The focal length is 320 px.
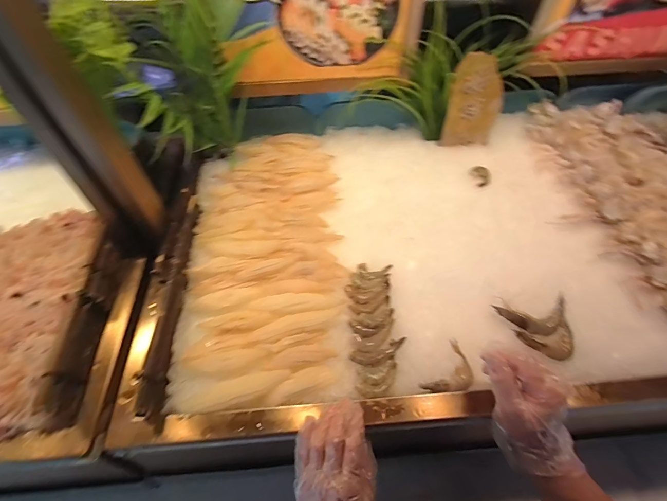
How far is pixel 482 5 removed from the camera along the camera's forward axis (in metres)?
0.585

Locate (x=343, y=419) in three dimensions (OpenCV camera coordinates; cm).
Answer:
(1.2, 19.8, 37.9)

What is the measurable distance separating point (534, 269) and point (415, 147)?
0.315 m

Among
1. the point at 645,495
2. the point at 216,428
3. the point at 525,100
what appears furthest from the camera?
the point at 525,100

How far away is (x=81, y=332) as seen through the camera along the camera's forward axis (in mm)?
442

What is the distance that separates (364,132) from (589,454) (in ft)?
2.297

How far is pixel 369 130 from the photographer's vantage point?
686mm

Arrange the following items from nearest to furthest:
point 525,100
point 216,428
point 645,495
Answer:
point 216,428
point 645,495
point 525,100

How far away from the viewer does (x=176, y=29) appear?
492mm

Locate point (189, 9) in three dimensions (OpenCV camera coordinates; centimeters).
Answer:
(-21.2, -35.5, 47.7)

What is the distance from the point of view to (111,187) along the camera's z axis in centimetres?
43.9

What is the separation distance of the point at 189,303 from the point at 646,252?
2.275 ft

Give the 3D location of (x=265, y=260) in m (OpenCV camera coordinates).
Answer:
(-0.106, 0.016, 0.502)

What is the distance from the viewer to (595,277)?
0.494 m

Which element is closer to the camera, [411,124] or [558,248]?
[558,248]

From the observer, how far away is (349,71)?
1.881 ft

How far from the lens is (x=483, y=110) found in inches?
24.18

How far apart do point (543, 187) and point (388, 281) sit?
34.7cm

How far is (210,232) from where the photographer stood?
548 mm

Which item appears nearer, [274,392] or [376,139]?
[274,392]

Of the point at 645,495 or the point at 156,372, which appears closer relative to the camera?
the point at 156,372

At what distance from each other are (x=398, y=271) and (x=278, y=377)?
0.769ft

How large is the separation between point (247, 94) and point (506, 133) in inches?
20.08
